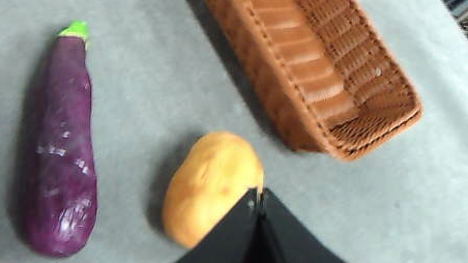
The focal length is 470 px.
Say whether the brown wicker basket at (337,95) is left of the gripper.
No
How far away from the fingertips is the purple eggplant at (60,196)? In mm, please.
151mm
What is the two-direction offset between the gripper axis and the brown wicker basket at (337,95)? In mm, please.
Right: 86mm / down: 93mm
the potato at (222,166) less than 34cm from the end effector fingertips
Yes
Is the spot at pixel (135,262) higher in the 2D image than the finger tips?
No
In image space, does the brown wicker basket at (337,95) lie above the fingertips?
Yes
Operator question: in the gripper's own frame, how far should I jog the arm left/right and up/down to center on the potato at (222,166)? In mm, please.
Left: 23mm / down: 69mm
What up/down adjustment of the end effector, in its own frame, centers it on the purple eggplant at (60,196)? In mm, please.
Down: 55mm
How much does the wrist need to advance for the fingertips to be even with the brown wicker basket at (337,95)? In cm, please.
37.0cm
